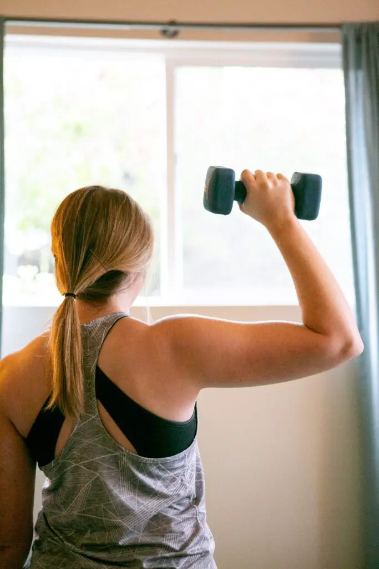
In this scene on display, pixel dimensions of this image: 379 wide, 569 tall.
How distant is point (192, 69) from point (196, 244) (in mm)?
764

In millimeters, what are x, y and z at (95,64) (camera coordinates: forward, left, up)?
(2406, 414, 964)

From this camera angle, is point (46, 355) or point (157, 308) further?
point (157, 308)

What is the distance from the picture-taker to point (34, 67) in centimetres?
239

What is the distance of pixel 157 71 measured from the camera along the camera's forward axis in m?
2.43

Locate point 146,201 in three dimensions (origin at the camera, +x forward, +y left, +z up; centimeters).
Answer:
(239, 19, 36)

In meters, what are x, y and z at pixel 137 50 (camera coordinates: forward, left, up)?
(2.35, 0.22, 1.00)

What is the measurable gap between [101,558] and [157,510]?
0.37ft

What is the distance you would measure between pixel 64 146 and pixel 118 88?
35 centimetres

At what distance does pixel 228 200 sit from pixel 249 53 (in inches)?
63.9

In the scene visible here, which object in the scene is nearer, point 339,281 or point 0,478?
point 0,478

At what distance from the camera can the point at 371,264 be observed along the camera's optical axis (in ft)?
7.09

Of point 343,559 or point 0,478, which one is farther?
point 343,559

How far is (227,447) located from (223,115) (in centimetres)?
141

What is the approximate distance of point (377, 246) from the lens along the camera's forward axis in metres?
2.15

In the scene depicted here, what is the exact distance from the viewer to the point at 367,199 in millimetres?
2176

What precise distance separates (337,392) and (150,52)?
163 centimetres

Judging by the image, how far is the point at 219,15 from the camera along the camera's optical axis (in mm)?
2268

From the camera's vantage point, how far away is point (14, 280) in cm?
235

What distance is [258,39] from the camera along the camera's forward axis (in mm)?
2293

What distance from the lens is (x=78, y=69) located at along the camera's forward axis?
2.41 metres
